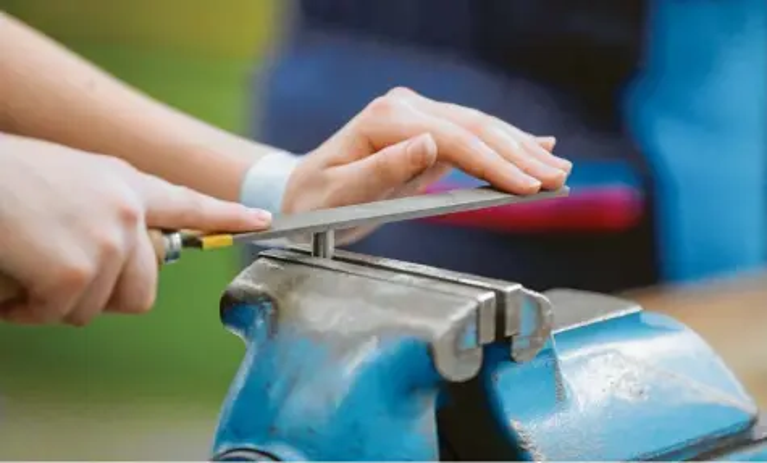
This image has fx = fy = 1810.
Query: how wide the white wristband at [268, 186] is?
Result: 2.3 cm wide.
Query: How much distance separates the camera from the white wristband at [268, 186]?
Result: About 97.2 cm from the camera.
